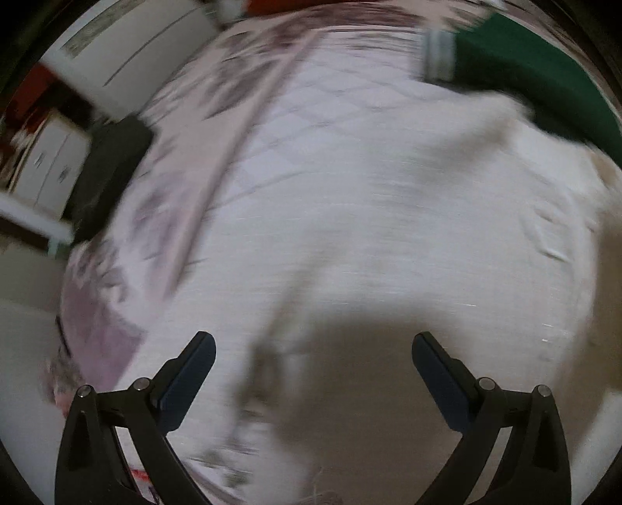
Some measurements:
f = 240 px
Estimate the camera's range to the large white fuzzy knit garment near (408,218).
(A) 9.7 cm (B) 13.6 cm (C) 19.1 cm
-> C
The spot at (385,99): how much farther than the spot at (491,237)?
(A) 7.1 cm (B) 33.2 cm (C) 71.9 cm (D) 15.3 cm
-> A
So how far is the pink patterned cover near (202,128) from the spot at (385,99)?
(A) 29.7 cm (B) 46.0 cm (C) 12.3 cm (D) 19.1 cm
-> A
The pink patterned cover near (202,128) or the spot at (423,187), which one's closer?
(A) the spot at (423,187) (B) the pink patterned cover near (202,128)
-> A
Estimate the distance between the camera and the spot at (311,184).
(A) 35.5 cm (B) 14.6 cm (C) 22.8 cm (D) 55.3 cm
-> C
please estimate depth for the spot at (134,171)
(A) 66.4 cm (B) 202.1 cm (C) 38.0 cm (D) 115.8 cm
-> C
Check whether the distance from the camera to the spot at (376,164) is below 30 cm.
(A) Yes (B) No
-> A
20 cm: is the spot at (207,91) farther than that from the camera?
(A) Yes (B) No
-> A
